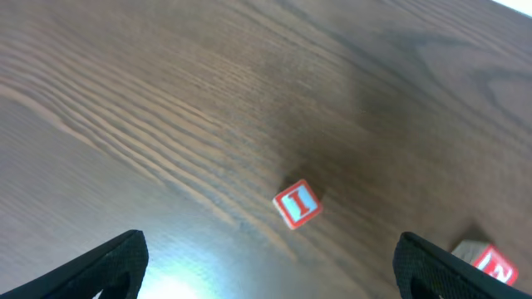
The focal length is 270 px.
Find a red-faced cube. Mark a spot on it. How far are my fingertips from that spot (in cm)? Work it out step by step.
Where the fingertips would meet: at (265, 245), depth ≈ 9.5 cm
Red-faced cube: at (296, 202), depth ≈ 21.9 cm
Forward = object depth - fingertip depth = 21.9 - 9.5 = 12.4 cm
Right of the fingertips ≈ 2.4 cm
Down from the fingertips ≈ 0.9 cm
Straight-line distance = sqrt(forward^2 + right^2 + down^2) = sqrt(12.4^2 + 2.4^2 + 0.9^2) = 12.7 cm
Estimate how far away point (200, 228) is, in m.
0.24
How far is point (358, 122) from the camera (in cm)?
26.9
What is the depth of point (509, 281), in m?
0.21
